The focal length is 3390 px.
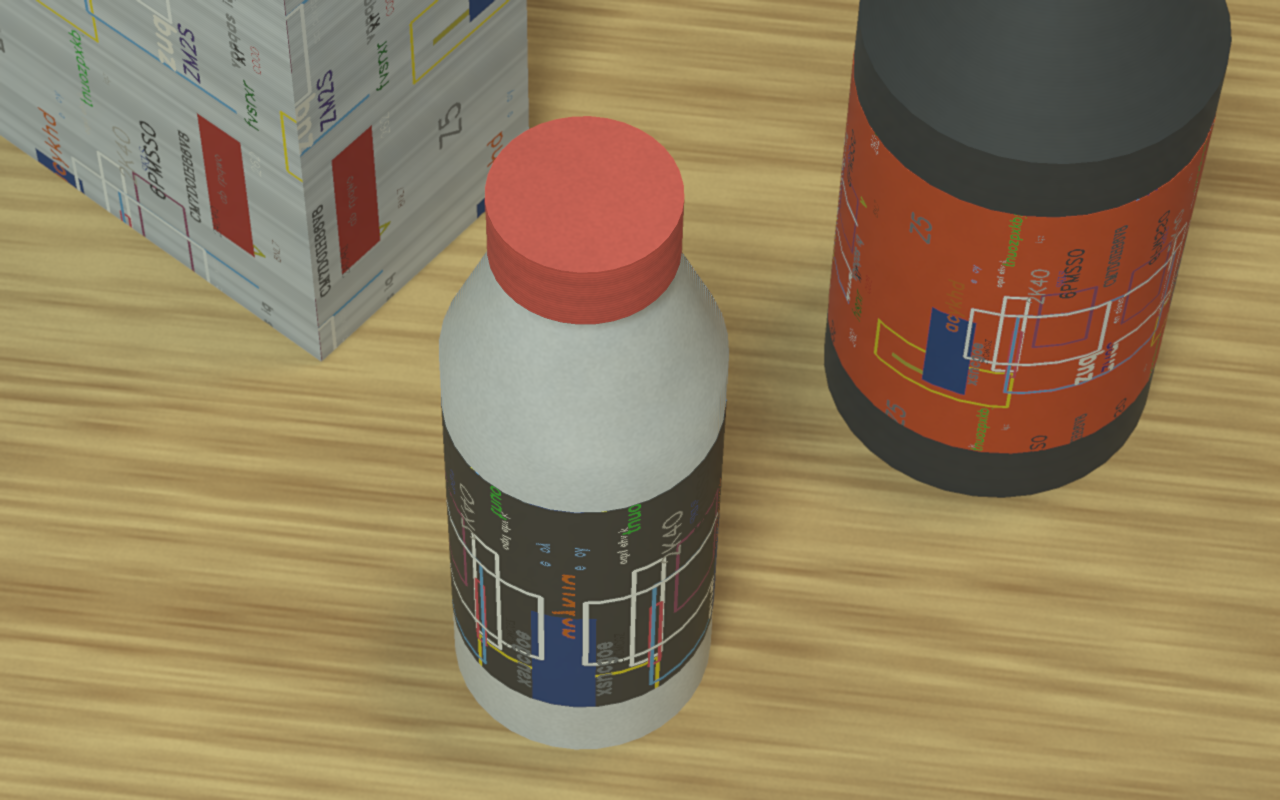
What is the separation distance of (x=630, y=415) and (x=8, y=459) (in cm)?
16.1

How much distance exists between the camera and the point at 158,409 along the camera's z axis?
641 millimetres

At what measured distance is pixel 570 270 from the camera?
500 millimetres

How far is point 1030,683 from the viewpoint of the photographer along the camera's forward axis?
609 mm

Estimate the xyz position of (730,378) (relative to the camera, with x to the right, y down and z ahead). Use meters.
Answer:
(0.017, -0.004, 0.647)

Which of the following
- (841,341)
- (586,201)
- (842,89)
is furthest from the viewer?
(842,89)

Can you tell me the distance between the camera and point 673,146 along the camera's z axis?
68.0 cm

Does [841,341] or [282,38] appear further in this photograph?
[841,341]

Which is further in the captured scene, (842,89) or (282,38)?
(842,89)

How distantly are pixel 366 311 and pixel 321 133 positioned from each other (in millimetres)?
61

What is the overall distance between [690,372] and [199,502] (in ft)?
0.45

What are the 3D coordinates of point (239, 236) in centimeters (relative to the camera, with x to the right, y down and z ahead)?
(-7.5, -3.1, 63.4)

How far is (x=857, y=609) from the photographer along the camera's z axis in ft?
2.03

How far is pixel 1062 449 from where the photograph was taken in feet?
2.04

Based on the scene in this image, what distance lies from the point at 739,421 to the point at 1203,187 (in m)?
0.11

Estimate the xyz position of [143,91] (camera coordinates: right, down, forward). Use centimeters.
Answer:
(-9.1, -5.7, 62.1)

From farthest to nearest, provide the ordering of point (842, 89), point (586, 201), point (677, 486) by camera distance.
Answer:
point (842, 89)
point (677, 486)
point (586, 201)

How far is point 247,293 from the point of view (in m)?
0.65

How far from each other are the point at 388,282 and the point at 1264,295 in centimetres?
17.1

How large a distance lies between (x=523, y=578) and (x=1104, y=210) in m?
0.11

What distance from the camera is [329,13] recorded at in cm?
57.7

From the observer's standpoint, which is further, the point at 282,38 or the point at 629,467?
the point at 282,38

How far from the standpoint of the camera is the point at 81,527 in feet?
2.05
